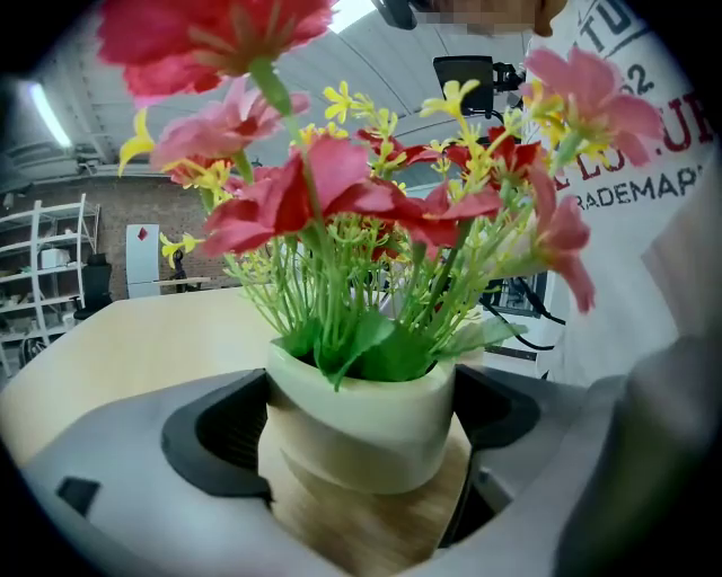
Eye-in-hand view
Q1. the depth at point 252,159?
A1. 100.0 in.

